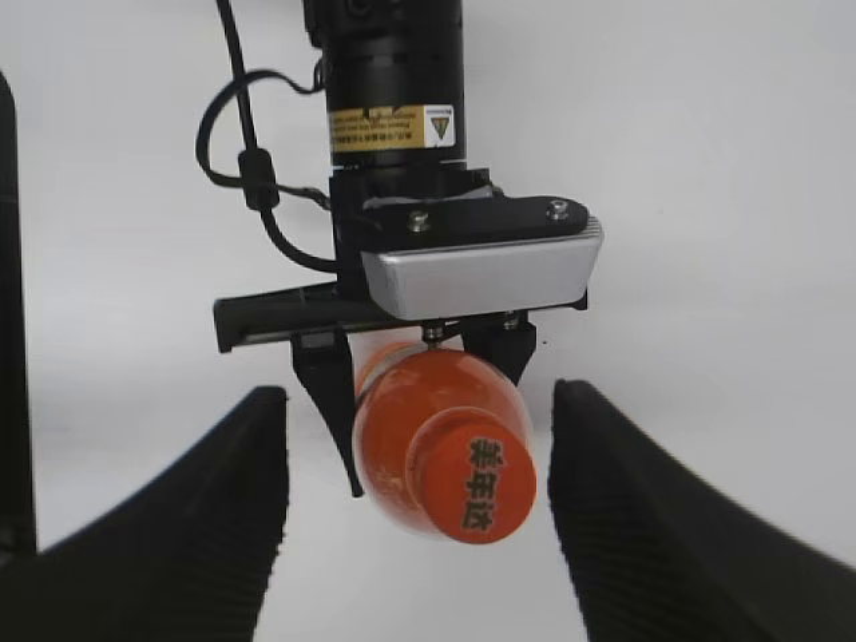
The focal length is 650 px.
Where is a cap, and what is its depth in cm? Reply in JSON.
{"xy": [471, 468], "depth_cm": 15.6}
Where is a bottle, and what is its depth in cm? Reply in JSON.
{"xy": [444, 427], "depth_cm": 16.4}
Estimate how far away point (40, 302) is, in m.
0.360
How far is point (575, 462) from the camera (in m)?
0.105
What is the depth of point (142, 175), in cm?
37.3
